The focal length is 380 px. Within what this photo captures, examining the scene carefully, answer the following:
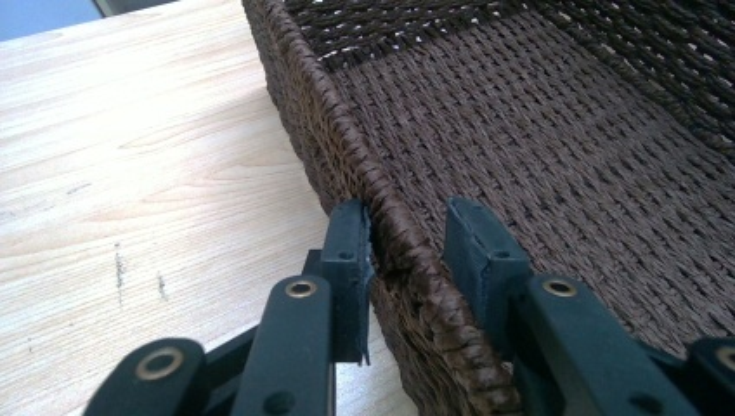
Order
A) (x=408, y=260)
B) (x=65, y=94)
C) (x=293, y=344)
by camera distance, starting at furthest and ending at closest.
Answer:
(x=65, y=94) → (x=408, y=260) → (x=293, y=344)

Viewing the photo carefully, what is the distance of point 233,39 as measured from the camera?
332 mm

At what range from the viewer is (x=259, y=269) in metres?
0.207

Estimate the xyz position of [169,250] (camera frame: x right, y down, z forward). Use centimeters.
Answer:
(-11.4, 2.4, 21.4)

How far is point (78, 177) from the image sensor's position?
9.66 inches

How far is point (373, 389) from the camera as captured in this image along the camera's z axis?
0.172 meters

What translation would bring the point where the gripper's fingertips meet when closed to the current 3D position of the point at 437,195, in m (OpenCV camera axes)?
(0.032, -0.015, 0.109)

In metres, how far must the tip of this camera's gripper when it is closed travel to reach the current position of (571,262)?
0.132

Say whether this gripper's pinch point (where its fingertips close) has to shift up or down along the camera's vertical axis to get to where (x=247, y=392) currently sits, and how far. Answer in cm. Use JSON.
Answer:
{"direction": "down", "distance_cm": 1.8}

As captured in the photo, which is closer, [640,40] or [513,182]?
[513,182]

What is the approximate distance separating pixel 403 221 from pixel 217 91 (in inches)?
10.11

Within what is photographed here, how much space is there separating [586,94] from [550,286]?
24.8cm

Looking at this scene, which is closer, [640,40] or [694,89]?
[694,89]

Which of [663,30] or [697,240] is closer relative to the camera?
[697,240]

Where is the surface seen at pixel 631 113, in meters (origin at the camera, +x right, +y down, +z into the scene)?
(0.180, -0.065, 0.255)

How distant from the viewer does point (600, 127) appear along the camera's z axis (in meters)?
0.250

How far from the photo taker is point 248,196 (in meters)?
0.235

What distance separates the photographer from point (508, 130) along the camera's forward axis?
0.824 feet

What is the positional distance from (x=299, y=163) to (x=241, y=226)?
0.184ft

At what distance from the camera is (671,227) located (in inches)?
8.18

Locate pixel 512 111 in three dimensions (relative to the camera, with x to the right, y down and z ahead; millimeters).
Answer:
(101, -68, 262)

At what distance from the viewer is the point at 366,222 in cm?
9.7

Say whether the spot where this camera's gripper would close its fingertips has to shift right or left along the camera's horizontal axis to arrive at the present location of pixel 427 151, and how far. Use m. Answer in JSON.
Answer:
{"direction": "right", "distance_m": 0.029}

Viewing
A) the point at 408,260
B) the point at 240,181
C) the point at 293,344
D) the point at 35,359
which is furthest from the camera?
the point at 240,181

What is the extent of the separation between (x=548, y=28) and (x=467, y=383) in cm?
32.5

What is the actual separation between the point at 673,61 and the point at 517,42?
104 mm

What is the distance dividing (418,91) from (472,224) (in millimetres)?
205
